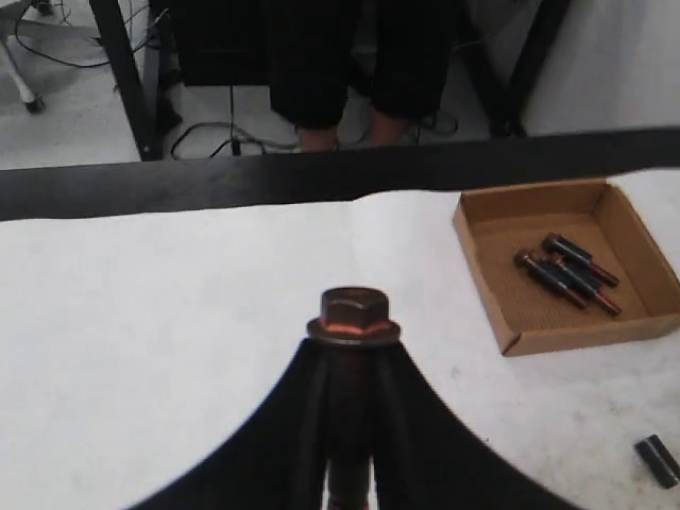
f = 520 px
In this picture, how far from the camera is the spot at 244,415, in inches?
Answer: Approx. 15.3 inches
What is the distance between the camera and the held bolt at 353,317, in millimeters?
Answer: Approx. 107 millimeters
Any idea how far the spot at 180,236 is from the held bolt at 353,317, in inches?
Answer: Approx. 16.2 inches
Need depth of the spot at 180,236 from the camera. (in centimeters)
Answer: Approx. 49.0 centimeters
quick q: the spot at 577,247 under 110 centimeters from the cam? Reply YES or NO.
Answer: YES
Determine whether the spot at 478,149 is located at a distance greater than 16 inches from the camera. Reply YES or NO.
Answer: YES
